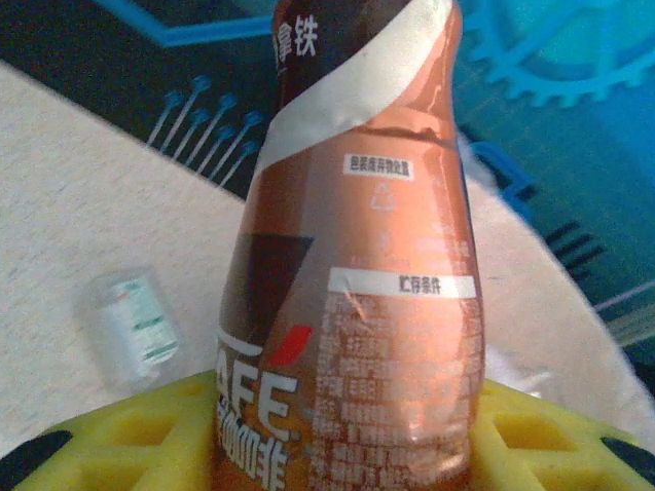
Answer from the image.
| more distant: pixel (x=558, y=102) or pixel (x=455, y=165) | pixel (x=558, y=102) |
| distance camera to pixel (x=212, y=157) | 554 millimetres |
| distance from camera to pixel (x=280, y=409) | 61 millimetres |
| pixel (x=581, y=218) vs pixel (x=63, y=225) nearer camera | pixel (x=63, y=225) |
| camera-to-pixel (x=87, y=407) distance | 332 millimetres |
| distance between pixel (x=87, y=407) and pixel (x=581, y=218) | 683 millimetres |
